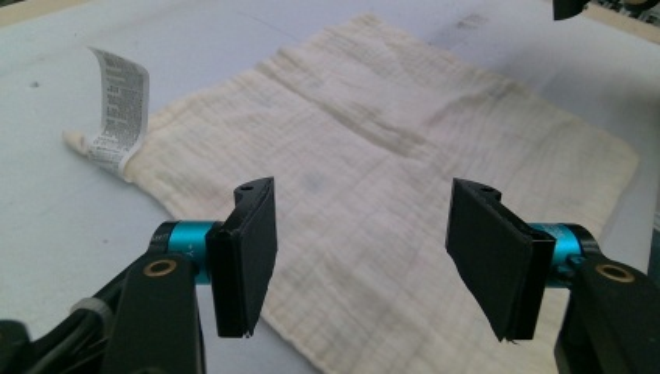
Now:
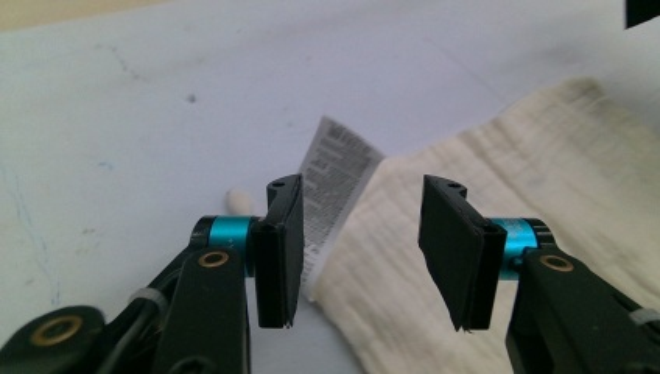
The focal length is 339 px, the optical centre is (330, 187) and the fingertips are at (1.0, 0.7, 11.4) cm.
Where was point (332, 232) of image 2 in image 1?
[139, 137]
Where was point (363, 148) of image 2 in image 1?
[132, 67]
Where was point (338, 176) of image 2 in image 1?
[128, 94]
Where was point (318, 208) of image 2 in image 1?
[126, 123]
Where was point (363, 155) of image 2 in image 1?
[136, 72]
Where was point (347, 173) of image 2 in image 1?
[133, 90]
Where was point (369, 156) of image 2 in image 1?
[141, 73]
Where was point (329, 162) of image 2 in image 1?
[118, 86]
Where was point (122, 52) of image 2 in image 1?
out of view
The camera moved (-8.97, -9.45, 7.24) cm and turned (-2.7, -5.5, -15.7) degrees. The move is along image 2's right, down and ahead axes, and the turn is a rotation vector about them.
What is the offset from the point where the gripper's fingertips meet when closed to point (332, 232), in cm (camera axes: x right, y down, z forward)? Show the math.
Match in image 1: (139, 137)
Lens distortion: small
With the camera's turn undone = (139, 137) rotated by (2.7, 5.5, 15.7) degrees = (199, 79)
Shift in y = 79 - 232 = -153 px
Pixels from centre = 79 - 187 = -108 px
Depth = (focal length × move down - pixels from centre × move ahead) / shift = (339 × (-9.45) - (-108) × 7.24) / (-153) = (-3203.55 - (-781.92)) / (-153) = -2421.63 / (-153) = 15.8 cm
Right of the camera = (x - centre x) × depth / focal length = (332 - 330) × 15.8 / 339 = 0.1 cm
Down from the camera = (y - centre y) × depth / focal length = (232 - 187) × 15.8 / 339 = 2.1 cm
From the fingertips = (right, down, depth) - fingertips = (0.1, 2.1, 15.8) - (1.0, 0.7, 11.4) = (-0.9, 1.4, 4.4) cm
If I closed now, would that point be between the fingertips? no
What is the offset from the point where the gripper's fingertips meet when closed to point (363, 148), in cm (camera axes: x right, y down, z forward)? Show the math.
Match in image 1: (132, 67)
Lens distortion: small
With the camera's turn undone = (132, 67) rotated by (2.7, 5.5, 15.7) degrees = (210, 11)
Shift in x = 210 - 363 = -153 px
Pixels from centre = 210 - 330 = -120 px
Depth = (focal length × move right - pixels from centre × move ahead) / shift = (339 × (-8.97) - (-120) × 7.24) / (-153) = (-3040.83 - (-868.8)) / (-153) = -2172.03 / (-153) = 14.2 cm
Right of the camera = (x - centre x) × depth / focal length = (363 - 330) × 14.2 / 339 = 1.4 cm
Down from the camera = (y - centre y) × depth / focal length = (148 - 187) × 14.2 / 339 = -1.6 cm
From the fingertips = (right, down, depth) - fingertips = (1.4, -1.6, 14.2) - (1.0, 0.7, 11.4) = (0.4, -2.3, 2.8) cm
If I closed now, would that point be between the fingertips? no
